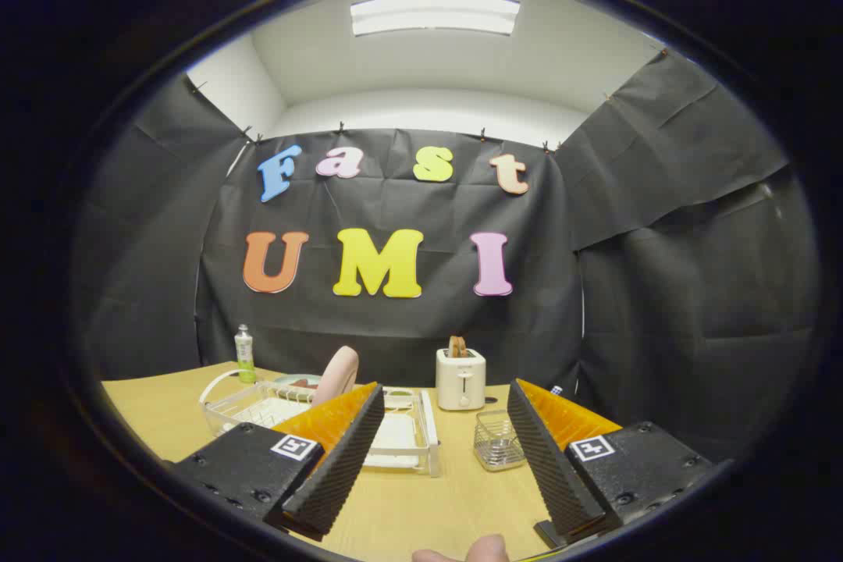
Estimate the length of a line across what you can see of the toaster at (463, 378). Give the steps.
True size ≈ 12.5 cm
Edge pixels: (435, 378), (485, 378)
Size in pixels = 485 - 435 = 50 px
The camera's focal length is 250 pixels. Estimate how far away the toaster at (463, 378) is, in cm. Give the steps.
Depth = focal length × true size / size in pixels = 250 × 12.5 / 50 = 62.5 cm
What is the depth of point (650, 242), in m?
0.652
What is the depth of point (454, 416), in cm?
54.7
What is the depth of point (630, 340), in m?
0.726
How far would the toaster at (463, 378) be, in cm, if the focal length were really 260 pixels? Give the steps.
Depth = focal length × true size / size in pixels = 260 × 12.5 / 50 = 65.0 cm
